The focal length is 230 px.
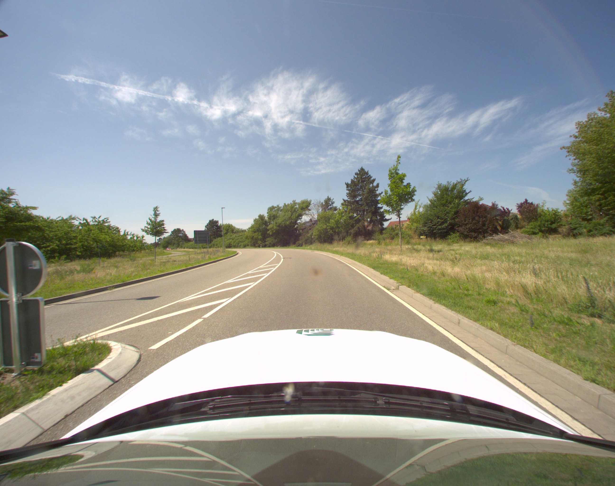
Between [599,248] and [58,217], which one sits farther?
[58,217]

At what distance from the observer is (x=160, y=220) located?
23.5 m

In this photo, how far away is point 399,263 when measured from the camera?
39.8 ft

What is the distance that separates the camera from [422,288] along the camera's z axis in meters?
6.07

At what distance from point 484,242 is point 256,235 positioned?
56.0m

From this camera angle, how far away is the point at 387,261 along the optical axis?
1317 centimetres

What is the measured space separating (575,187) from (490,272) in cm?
2607

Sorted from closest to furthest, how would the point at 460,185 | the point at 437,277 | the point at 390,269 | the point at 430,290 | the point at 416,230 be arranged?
1. the point at 430,290
2. the point at 437,277
3. the point at 390,269
4. the point at 460,185
5. the point at 416,230

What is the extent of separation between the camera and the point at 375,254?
16942 mm

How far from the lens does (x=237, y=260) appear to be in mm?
19559

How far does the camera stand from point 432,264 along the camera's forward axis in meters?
9.42

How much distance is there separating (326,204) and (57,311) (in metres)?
52.7

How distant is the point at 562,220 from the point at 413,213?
16791 mm

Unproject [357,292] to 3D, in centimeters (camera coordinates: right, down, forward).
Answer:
(133, 143, 664)

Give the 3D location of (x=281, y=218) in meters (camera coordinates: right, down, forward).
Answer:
(-7.29, -5.47, 56.06)

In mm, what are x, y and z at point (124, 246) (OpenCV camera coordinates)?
(-31587, 860, 38868)

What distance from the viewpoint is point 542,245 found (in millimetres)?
12892

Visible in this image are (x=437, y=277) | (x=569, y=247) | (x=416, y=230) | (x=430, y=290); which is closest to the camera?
(x=430, y=290)

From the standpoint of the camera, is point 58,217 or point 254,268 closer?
point 254,268

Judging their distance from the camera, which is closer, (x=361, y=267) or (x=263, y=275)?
(x=263, y=275)

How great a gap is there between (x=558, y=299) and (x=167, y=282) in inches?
491

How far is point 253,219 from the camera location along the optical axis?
209 ft

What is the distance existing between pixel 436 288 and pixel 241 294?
5301 mm
